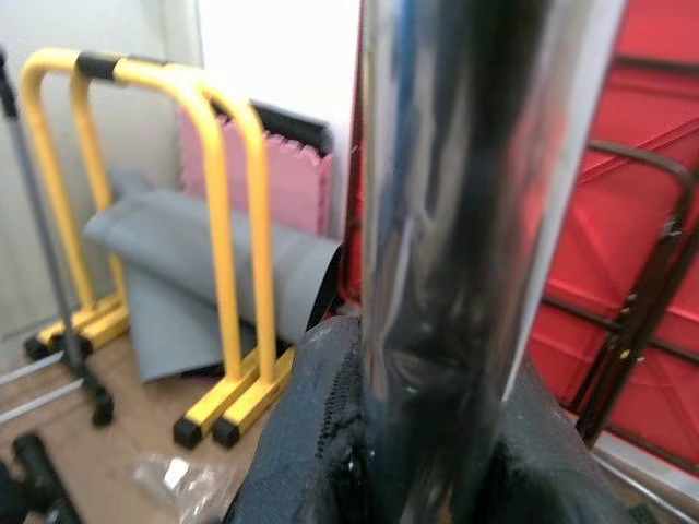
depth reading for point (189, 442): 96 cm
point (458, 260) camera depth: 6 cm
the pole at pixel (459, 219)-to-point (353, 258) depth gap: 103 cm
point (56, 366) distance from lens: 114 cm
nearest pick (point (56, 263), point (661, 161)): Point (661, 161)
camera range to point (357, 225): 105 cm
